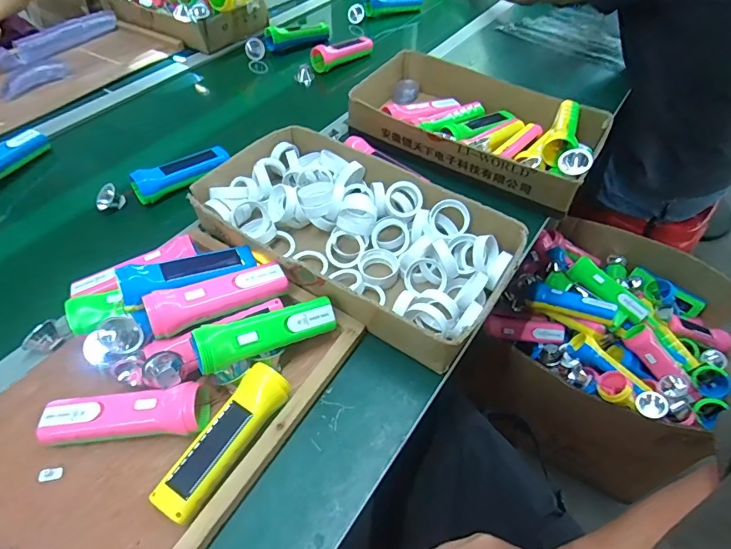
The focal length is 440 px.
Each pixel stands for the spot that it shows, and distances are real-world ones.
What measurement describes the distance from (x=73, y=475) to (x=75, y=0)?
1579mm

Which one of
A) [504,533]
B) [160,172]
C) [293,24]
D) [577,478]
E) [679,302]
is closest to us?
[504,533]

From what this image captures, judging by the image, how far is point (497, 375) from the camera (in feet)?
3.186

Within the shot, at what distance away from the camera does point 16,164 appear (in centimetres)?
74.9

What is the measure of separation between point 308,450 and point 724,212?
1.955 m

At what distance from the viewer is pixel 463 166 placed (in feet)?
2.324

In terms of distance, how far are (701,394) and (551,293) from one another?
293mm

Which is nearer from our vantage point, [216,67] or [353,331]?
[353,331]

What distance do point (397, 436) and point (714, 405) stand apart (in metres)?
0.636

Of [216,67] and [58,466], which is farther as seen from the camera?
[216,67]

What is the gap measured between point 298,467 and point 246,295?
7.68 inches

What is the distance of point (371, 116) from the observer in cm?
75.1

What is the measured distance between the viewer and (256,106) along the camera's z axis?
1.108 metres

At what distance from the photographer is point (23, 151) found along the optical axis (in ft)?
2.491

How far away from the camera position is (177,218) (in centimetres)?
73.6

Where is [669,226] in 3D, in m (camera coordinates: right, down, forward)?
(0.716, -0.113, 1.037)

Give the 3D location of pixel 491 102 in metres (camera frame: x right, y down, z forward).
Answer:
(0.251, -0.342, 0.875)

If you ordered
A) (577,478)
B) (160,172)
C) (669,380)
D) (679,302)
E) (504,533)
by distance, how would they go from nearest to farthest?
(504,533) < (160,172) < (669,380) < (679,302) < (577,478)

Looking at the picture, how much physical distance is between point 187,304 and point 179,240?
133 millimetres

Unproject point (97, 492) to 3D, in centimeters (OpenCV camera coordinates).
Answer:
(-26.0, 21.1, 42.7)

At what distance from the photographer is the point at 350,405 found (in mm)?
495

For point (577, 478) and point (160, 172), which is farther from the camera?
point (577, 478)

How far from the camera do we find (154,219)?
28.47 inches
